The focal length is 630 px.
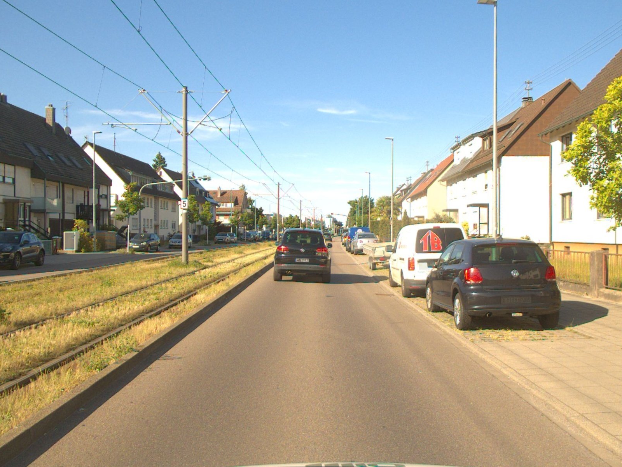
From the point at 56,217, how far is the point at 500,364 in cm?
5342

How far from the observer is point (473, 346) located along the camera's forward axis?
354 inches

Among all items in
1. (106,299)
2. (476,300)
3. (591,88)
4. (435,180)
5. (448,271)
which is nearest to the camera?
(476,300)

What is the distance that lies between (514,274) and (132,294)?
9722mm

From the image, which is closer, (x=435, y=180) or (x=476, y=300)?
(x=476, y=300)

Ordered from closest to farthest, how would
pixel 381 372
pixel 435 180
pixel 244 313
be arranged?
pixel 381 372, pixel 244 313, pixel 435 180

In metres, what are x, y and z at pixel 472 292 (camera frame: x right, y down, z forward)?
(2.60, 0.91, 10.07)

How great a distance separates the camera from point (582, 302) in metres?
12.8

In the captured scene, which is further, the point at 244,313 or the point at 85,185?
the point at 85,185

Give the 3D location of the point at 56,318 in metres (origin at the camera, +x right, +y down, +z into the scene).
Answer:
(-4.55, 1.45, 11.29)

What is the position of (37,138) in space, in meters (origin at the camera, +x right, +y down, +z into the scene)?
(-24.75, -8.19, 57.15)

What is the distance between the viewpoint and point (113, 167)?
7542 cm

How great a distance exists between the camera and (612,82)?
1456 cm

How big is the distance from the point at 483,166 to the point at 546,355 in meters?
39.2

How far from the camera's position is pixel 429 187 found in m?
70.2

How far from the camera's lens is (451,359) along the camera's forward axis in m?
8.04

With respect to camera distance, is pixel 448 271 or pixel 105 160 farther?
pixel 105 160

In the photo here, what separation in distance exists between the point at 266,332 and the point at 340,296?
6.24m

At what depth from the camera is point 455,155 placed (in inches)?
2281

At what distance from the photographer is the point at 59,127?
6831cm

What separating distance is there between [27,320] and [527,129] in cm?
3647

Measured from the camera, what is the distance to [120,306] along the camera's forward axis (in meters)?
12.6

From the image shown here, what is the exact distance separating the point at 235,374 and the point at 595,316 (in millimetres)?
6993
